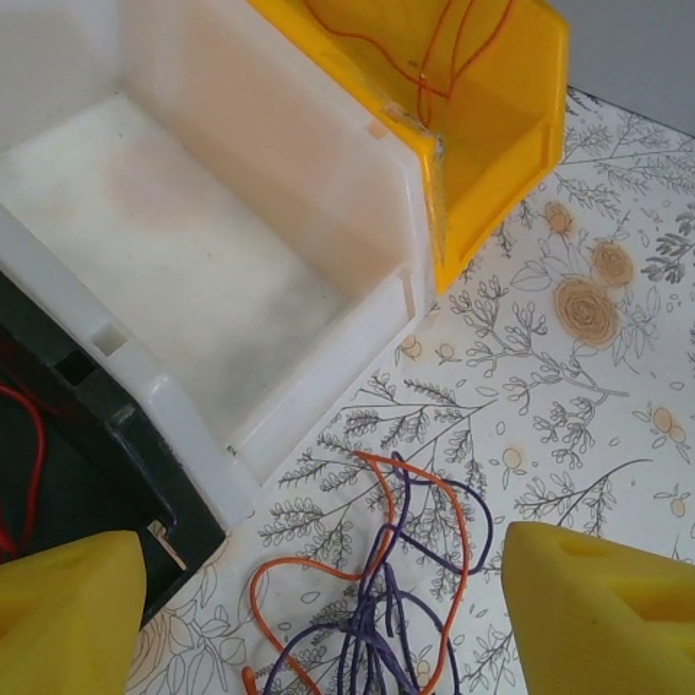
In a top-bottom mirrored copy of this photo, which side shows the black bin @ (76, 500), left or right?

left

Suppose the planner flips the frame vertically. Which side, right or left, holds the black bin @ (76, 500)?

left

